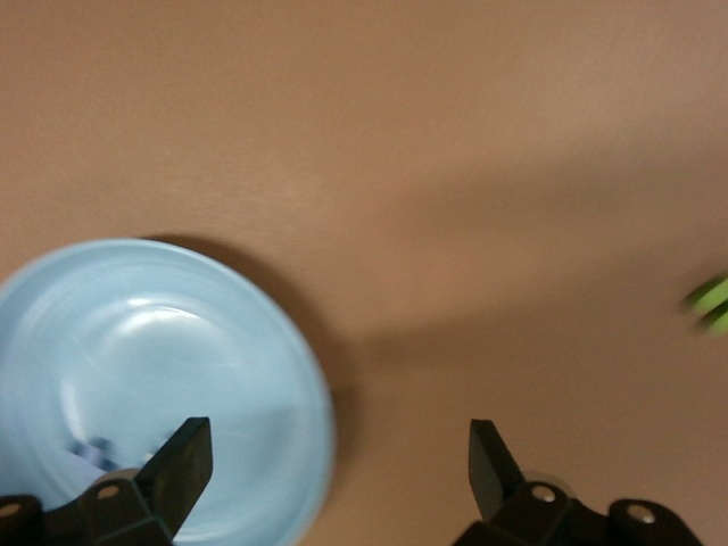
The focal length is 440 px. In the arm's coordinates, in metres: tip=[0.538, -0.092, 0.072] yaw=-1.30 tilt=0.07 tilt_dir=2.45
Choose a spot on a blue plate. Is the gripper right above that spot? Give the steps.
Blue plate: at (130, 336)
Going straight down, the gripper lands at: (357, 372)
Gap right in the image ≈ -0.126 m
Gap up in the image ≈ 0.021 m
Image right, in the arm's axes = (cos(yaw), sin(yaw)) = (cos(-1.30), sin(-1.30)) = (0.267, -0.964)
Image up, in the arm's axes = (-sin(yaw), cos(yaw)) = (0.964, 0.267)
Move = gap right · image right + gap up · image up = -0.126 · (0.267, -0.964) + 0.021 · (0.964, 0.267) = (-0.013, 0.127) m
Goal = tip + move = (0.538, -0.092) + (-0.013, 0.127) = (0.525, 0.035) m
Distance to move = √((-0.013)² + 0.127²) = 0.128 m
Lined up (within 0.02 m)? 0.128 ≥ 0.02, so no
